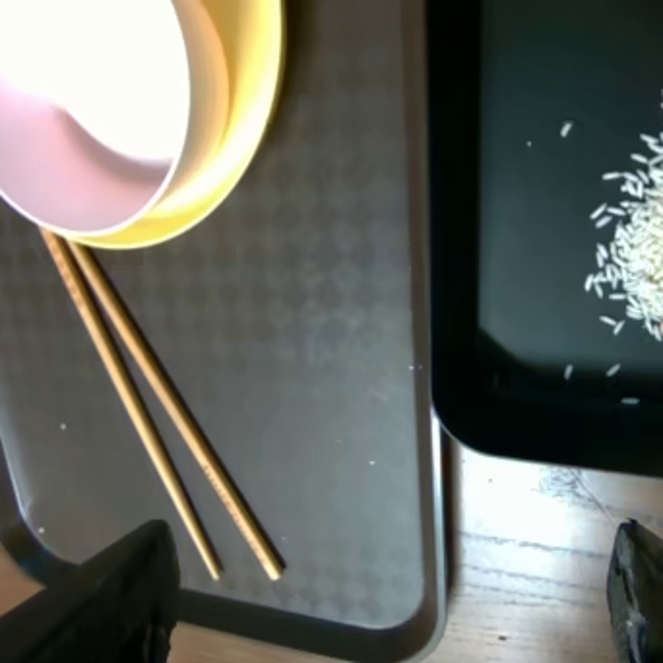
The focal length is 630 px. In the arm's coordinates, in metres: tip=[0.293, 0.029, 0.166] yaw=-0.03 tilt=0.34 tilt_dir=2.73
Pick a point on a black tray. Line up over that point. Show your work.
Black tray: at (543, 64)
Spot straight below the gripper: (523, 309)
Gap right in the image ≈ 0.001 m
Gap up in the image ≈ 0.091 m
Image right, in the arm's axes = (cos(yaw), sin(yaw)) = (cos(-0.03), sin(-0.03)) = (1.000, -0.030)
Image up, in the arm's axes = (-sin(yaw), cos(yaw)) = (0.030, 1.000)
Move = gap right × image right + gap up × image up = 0.001 × (1.000, -0.030) + 0.091 × (0.030, 1.000) = (0.004, 0.091) m
New position = tip + move = (0.293, 0.029) + (0.004, 0.091) = (0.297, 0.120) m
Distance to move = √(0.004² + 0.091²) = 0.091 m
Already lined up (within 0.02 m)? 0.091 ≥ 0.02, so no
